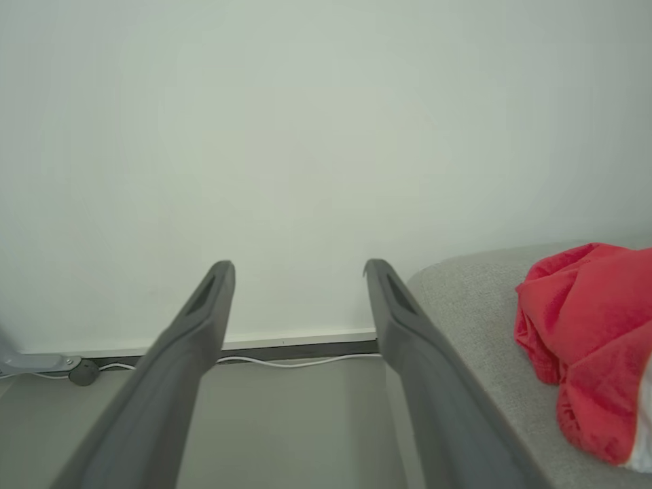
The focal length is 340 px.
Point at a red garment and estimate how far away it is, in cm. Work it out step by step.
Position in the image: (606, 294)
Edges: (577, 446), (628, 249)
Apparent span = sqrt((628 - 577)^2 + (446 - 249)^2) = 203 px
Real span ≈ 12.5 cm
Distance = focal length * real span / apparent span = 340 * 12.5 / 203 = 20.9 cm
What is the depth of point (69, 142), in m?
0.510
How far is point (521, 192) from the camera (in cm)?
51.4
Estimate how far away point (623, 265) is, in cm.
20.1
